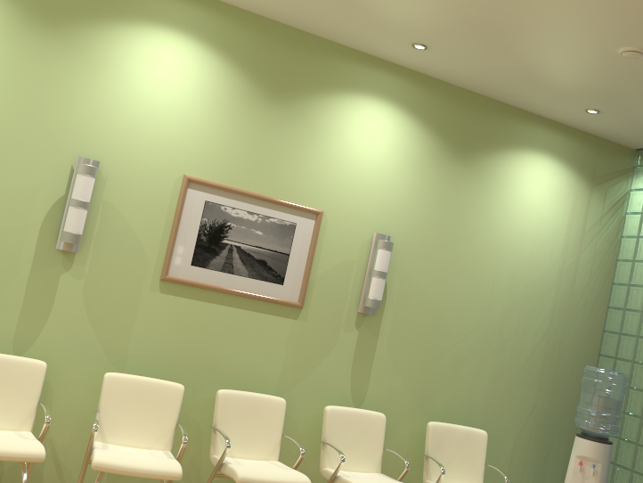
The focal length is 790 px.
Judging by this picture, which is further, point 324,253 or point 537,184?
point 537,184

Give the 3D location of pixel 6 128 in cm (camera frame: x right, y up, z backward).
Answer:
(-187, 67, -476)

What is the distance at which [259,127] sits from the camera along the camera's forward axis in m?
5.34

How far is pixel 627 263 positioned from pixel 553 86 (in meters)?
1.79

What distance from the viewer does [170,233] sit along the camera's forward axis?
512 centimetres

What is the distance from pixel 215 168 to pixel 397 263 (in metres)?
1.50

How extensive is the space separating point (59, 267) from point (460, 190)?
115 inches

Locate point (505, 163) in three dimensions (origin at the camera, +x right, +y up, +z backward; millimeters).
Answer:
(1427, 605, -6087)

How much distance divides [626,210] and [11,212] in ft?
15.5

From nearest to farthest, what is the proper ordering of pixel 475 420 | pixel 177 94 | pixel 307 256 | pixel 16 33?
1. pixel 16 33
2. pixel 177 94
3. pixel 307 256
4. pixel 475 420

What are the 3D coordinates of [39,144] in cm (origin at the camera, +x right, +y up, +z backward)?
(-170, 58, -483)

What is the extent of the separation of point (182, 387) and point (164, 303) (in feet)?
1.83

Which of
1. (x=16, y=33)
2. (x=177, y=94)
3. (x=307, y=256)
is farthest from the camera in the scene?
(x=307, y=256)

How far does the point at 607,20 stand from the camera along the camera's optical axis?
4.21m

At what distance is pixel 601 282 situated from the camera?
6456 mm

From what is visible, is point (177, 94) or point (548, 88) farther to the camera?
point (548, 88)

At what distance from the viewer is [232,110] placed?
527 centimetres

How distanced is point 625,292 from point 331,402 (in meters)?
2.61

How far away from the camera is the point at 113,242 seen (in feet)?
16.4

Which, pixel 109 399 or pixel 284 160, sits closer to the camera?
pixel 109 399

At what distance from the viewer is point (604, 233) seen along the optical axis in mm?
6460

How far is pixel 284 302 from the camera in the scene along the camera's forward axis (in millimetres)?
5396

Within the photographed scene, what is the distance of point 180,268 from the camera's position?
5.15 metres
